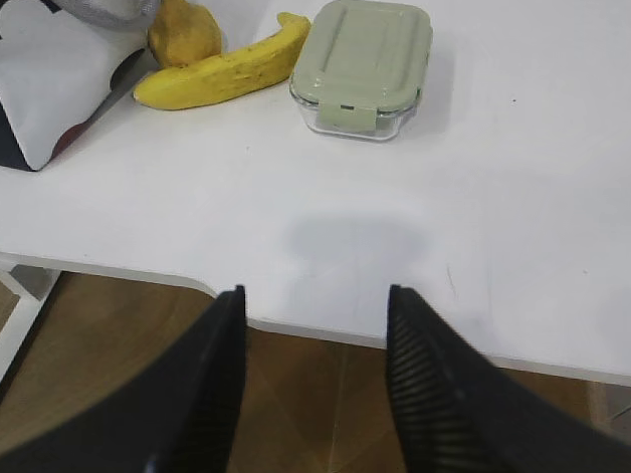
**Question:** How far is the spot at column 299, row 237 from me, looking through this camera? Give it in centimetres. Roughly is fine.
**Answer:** 36 centimetres.

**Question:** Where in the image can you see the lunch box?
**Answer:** column 366, row 63

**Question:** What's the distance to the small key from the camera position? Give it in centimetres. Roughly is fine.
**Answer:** I can't see the small key here.

